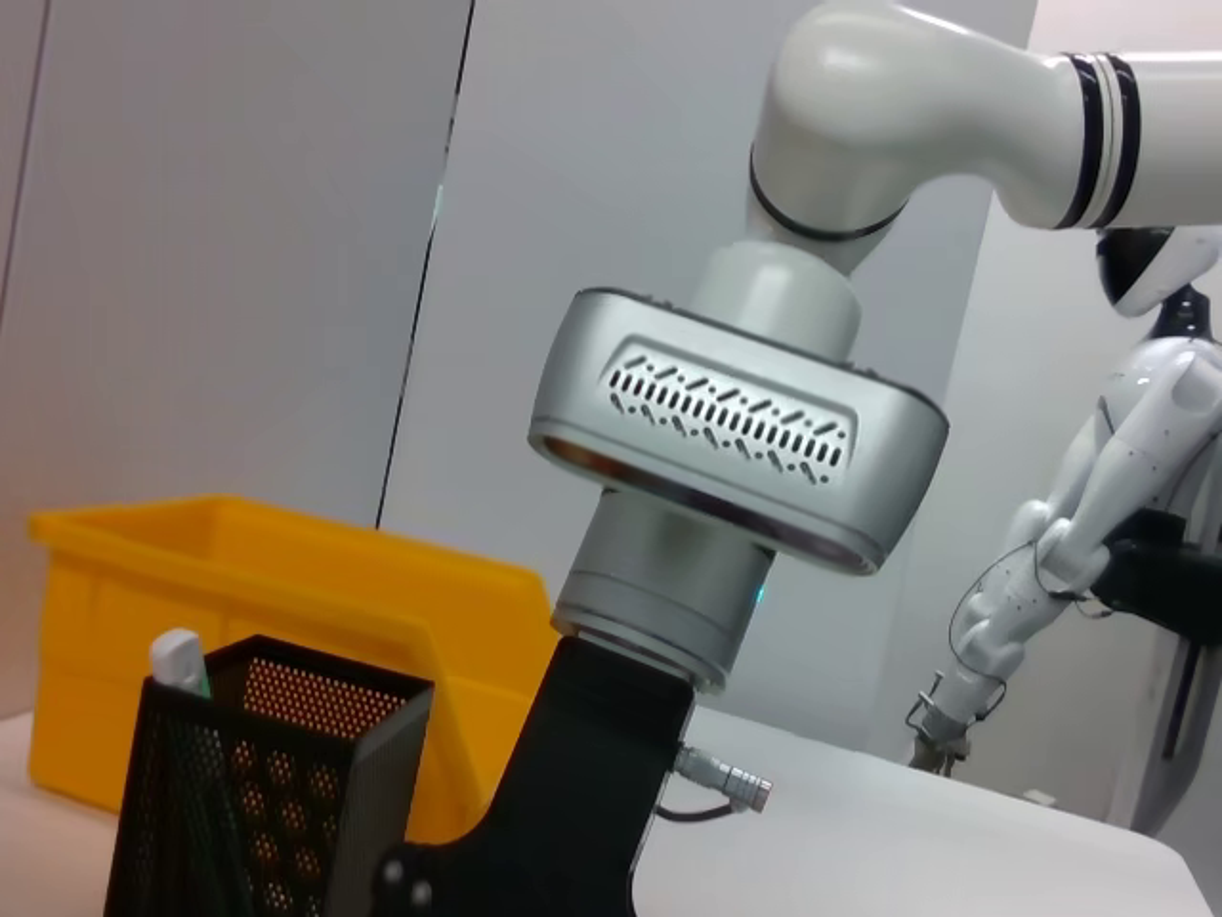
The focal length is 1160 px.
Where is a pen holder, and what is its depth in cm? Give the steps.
Position in the image: (258, 791)
Edges: (127, 766), (407, 816)
Size in the image = sqrt((407 - 127)^2 + (816 - 766)^2) = 284 px
Actual size: about 9.4 cm
Depth = focal length * actual size / size in the image = 1160 * 9.4 / 284 = 38.4 cm
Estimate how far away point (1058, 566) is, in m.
1.832
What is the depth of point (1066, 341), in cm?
245.1
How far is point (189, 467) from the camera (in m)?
0.676
